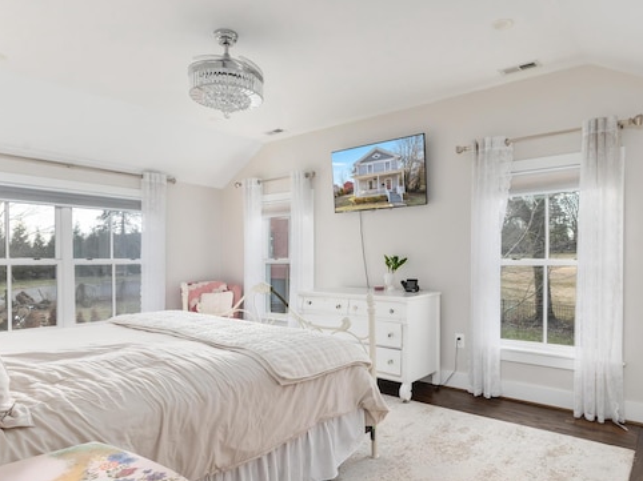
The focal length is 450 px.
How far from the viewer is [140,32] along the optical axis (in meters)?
2.96

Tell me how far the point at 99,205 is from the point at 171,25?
9.12 feet

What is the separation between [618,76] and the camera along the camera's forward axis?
308 centimetres

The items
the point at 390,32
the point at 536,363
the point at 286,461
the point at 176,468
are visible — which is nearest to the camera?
the point at 176,468

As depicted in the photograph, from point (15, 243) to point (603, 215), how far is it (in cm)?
515

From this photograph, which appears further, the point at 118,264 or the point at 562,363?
the point at 118,264

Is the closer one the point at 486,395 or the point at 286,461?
the point at 286,461

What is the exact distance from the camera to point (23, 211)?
4.60 meters

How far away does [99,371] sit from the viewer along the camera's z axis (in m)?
1.73

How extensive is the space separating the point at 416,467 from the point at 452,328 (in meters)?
1.68

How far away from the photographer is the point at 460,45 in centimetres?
300

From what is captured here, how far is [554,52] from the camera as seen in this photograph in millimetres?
3082

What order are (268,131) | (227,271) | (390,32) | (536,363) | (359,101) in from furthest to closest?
1. (227,271)
2. (268,131)
3. (359,101)
4. (536,363)
5. (390,32)

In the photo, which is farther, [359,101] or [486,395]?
[359,101]

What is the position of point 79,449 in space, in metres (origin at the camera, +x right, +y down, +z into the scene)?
(-0.58, 0.51, 1.11)

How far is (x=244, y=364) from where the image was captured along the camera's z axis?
191 centimetres

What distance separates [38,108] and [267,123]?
200 cm

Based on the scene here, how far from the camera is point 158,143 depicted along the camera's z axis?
16.3 feet

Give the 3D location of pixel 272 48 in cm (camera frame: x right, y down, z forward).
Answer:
(-32, -129, 312)

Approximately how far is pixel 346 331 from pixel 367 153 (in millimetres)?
2233

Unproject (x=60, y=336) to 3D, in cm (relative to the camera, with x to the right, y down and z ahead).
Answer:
(-144, 54, 259)

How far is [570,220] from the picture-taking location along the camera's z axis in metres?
3.40

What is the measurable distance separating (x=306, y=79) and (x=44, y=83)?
84.2 inches
